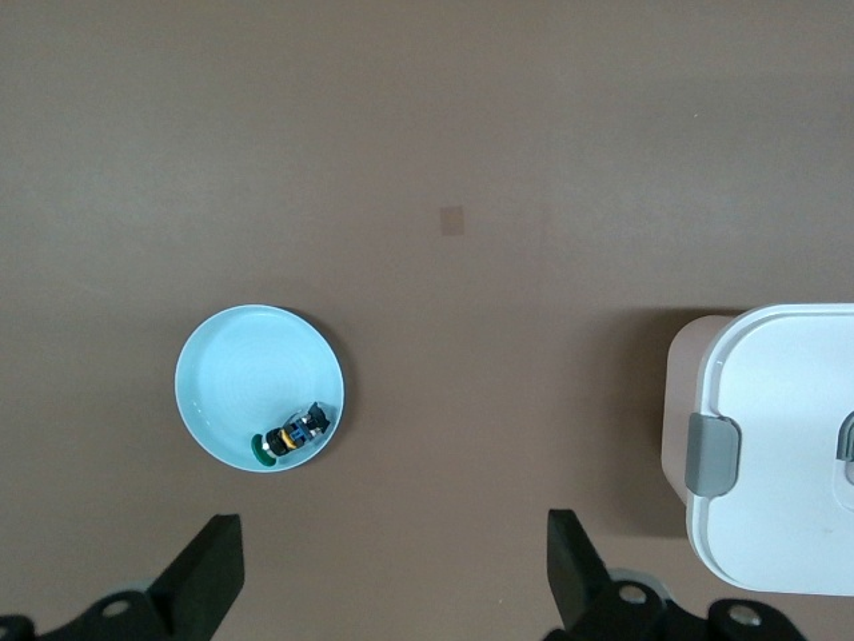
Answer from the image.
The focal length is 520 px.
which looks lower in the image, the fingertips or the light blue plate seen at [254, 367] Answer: The fingertips.
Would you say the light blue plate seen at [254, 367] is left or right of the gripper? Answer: Left.
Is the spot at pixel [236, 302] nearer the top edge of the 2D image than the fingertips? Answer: Yes.
